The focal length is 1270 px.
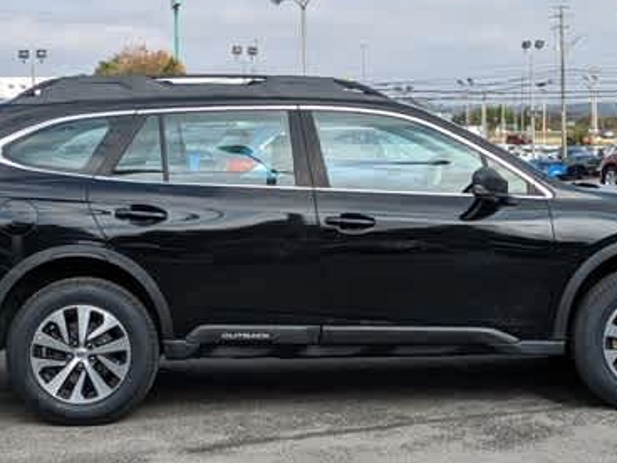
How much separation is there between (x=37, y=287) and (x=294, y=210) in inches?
53.2

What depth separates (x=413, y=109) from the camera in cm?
659

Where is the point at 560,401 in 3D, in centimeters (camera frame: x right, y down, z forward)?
(135, 91, 672)

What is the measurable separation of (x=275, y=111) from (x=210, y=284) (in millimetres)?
953

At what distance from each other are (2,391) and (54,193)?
148 centimetres

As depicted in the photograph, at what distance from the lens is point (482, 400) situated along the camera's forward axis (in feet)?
22.3

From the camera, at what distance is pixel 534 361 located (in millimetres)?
7878

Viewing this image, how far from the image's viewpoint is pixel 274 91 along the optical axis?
663cm

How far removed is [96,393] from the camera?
629cm

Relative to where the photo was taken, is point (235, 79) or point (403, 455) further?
point (235, 79)

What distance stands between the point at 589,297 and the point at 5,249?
293 centimetres

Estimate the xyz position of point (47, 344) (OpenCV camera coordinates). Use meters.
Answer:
(-1.27, 0.55, 6.26)

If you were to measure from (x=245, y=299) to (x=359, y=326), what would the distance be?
23.1 inches

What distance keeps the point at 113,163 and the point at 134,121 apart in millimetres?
249

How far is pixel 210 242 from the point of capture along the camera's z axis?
6326mm

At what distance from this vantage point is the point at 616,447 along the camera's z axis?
5.75 meters

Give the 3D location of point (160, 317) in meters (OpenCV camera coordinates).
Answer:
(-0.74, 0.43, 6.36)

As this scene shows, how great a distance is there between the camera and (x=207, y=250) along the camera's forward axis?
6.33 metres

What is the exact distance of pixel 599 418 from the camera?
20.7 feet
